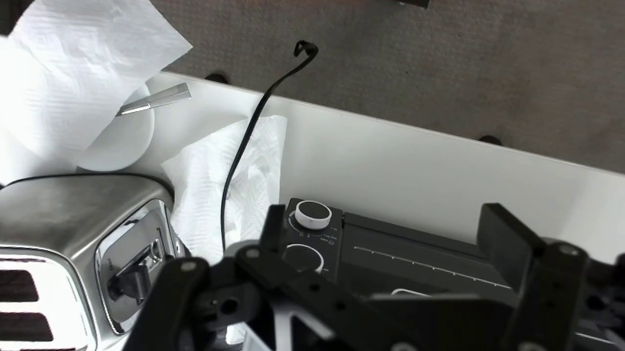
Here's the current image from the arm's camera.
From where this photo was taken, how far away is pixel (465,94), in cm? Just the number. 113.6
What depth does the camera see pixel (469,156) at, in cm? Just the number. 45.1
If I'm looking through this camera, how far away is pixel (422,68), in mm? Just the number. 1130
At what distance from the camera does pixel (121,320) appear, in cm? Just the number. 41.5
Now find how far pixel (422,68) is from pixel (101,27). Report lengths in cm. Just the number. 92.3
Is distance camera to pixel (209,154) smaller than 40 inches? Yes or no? yes
